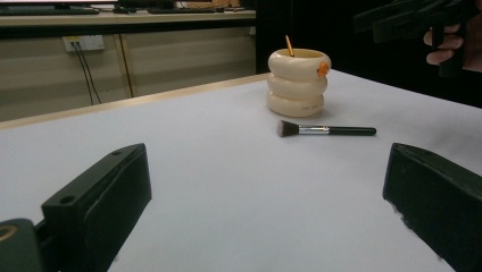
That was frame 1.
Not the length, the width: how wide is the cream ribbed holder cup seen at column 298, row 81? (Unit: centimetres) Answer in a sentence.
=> The real width of the cream ribbed holder cup seen at column 298, row 81 is roughly 9.6 cm.
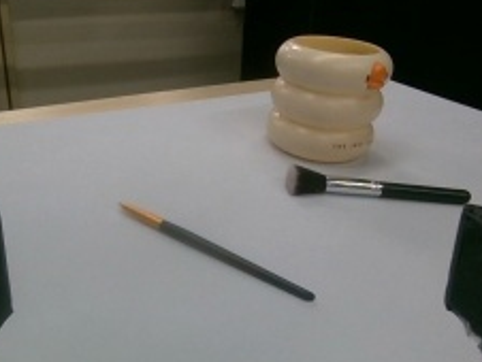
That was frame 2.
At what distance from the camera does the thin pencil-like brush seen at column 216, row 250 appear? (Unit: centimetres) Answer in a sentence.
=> The z-distance from the camera to the thin pencil-like brush seen at column 216, row 250 is 29.5 cm.
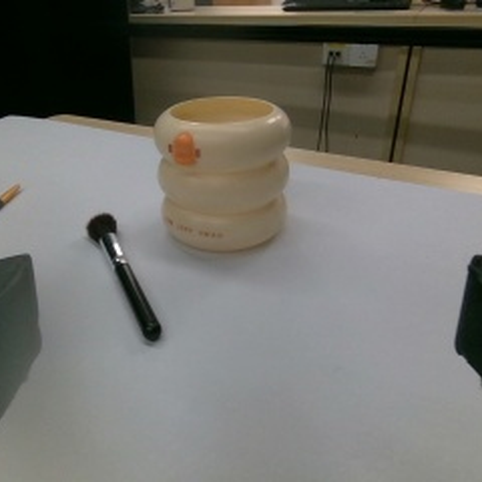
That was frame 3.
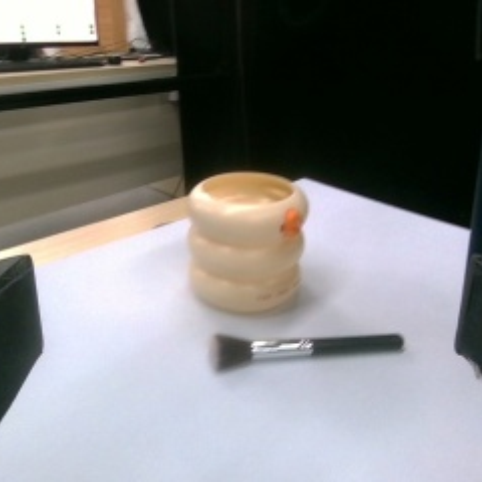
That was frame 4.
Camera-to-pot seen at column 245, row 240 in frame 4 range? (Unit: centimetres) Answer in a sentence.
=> The distance from the camera to the pot seen at column 245, row 240 in frame 4 is 33.7 cm.
